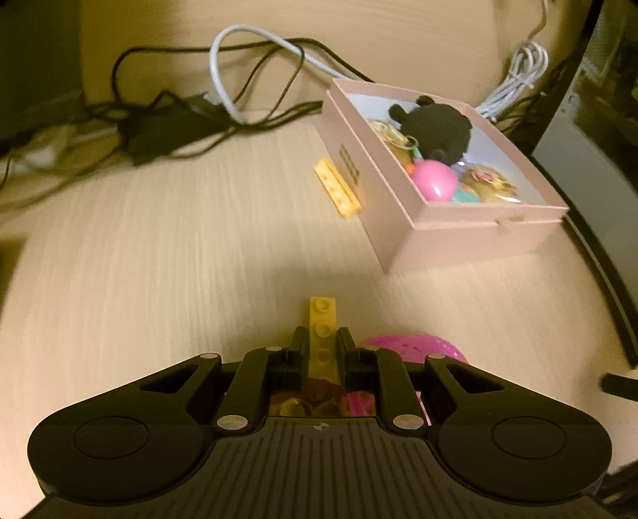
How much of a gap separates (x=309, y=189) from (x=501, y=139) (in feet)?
0.78

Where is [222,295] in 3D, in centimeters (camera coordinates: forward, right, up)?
(17.8, -6.0, -2.1)

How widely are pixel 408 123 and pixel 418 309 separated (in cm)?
19.0

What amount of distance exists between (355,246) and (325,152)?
0.12 m

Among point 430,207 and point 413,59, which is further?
point 413,59

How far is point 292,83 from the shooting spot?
307mm

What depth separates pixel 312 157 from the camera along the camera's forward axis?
0.28m

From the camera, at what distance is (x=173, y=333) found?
157 mm

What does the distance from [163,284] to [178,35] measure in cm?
26.5

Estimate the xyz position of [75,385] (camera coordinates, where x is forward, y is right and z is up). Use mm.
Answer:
(122, -145, -74)

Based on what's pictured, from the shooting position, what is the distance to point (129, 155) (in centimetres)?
23.5

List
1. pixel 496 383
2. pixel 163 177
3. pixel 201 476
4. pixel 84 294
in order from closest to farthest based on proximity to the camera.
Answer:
pixel 201 476, pixel 496 383, pixel 84 294, pixel 163 177

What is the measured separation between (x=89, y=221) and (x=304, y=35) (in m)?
0.29

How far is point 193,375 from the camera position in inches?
2.98

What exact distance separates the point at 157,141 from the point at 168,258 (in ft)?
0.44

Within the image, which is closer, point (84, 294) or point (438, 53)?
point (84, 294)

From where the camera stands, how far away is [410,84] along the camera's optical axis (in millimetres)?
342

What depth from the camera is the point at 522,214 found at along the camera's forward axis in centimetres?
20.1

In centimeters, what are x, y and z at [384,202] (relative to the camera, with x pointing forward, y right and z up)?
(20.5, 4.7, 4.1)

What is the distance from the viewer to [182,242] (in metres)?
0.19

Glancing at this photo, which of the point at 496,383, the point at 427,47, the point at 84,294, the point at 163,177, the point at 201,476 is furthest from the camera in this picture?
the point at 427,47

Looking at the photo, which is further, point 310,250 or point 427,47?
point 427,47

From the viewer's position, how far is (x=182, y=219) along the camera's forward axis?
0.673 ft
